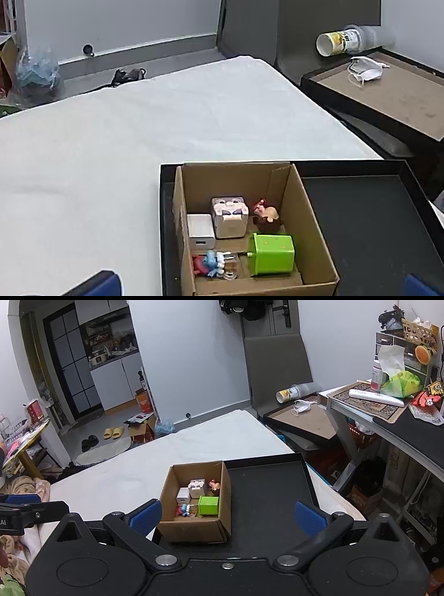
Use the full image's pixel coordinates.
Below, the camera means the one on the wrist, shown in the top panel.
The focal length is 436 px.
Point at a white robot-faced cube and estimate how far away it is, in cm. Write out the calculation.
Position in the image: (231, 217)
Endpoints: (229, 197), (231, 238)
Apparent size = sqrt((231 - 229)^2 + (238 - 197)^2) = 41 px
True size ≈ 5.4 cm
Distance = focal length * true size / apparent size = 436 * 5.4 / 41 = 57.4 cm
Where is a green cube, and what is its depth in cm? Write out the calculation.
Position in the image: (272, 253)
Endpoints: (247, 254), (294, 254)
Apparent size = 294 - 247 = 47 px
True size ≈ 5.9 cm
Distance = focal length * true size / apparent size = 436 * 5.9 / 47 = 54.7 cm
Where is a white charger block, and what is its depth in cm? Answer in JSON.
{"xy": [200, 230], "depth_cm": 56.0}
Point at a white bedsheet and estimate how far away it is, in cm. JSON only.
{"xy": [7, 191], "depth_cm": 59.3}
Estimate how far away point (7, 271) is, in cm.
48.9
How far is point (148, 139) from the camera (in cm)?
74.1
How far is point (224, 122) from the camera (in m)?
0.808
